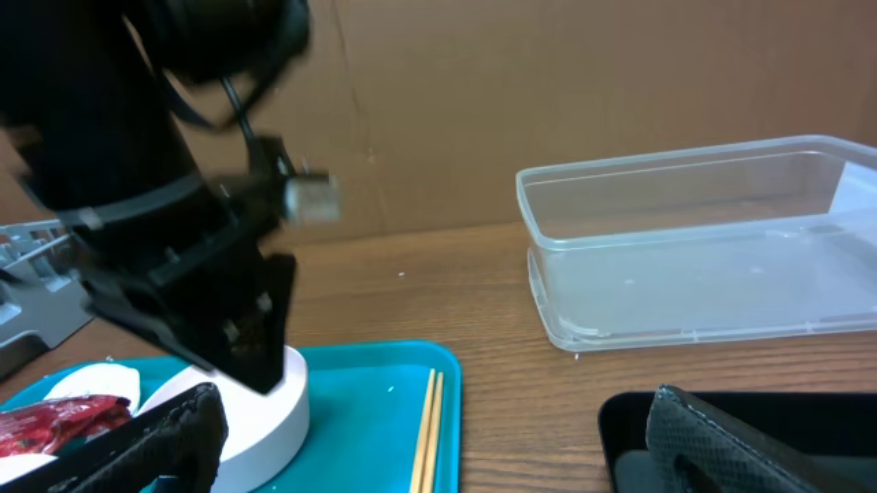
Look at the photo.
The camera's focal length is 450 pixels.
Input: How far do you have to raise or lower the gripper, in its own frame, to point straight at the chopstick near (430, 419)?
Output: 7.0 in down
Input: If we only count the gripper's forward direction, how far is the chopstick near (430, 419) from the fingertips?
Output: Around 6.6 in
